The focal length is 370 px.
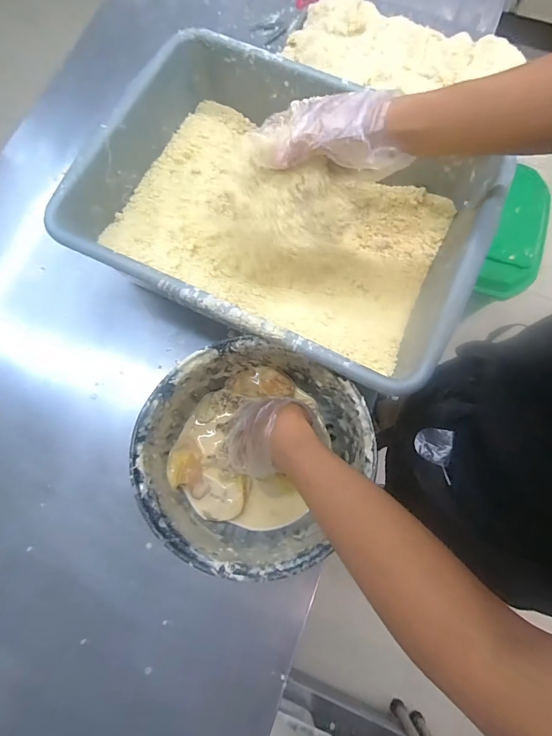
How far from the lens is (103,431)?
50.9 cm

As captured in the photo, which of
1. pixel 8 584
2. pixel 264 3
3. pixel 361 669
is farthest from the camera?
pixel 361 669

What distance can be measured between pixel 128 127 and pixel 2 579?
0.568 meters

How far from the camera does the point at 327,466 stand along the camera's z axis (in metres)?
0.336

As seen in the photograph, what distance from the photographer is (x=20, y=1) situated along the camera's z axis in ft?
5.785

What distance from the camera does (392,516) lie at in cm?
30.1

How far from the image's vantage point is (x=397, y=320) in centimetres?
47.8

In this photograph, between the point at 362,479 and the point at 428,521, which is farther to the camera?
the point at 428,521

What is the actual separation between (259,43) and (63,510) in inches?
33.11

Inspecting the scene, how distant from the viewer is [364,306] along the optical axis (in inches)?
19.39

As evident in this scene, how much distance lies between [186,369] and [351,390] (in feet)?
0.568

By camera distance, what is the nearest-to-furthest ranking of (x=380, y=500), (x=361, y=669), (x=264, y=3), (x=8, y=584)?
(x=380, y=500)
(x=8, y=584)
(x=264, y=3)
(x=361, y=669)

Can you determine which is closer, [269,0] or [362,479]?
[362,479]

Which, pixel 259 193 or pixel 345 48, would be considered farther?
pixel 345 48

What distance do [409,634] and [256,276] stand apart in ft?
1.318

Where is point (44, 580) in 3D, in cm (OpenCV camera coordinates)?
(-27.9, 25.6, 45.0)

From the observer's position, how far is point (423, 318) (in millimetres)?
439

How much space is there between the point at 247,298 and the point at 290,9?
1.996 ft

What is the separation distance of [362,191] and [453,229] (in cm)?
14.1

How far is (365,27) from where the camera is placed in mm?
582

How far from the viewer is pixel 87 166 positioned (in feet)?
1.430

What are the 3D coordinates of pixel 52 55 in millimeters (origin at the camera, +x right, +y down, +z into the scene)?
(-1110, -1550, 1850)

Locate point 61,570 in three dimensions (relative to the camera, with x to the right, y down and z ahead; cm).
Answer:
(-26.2, 24.8, 45.6)
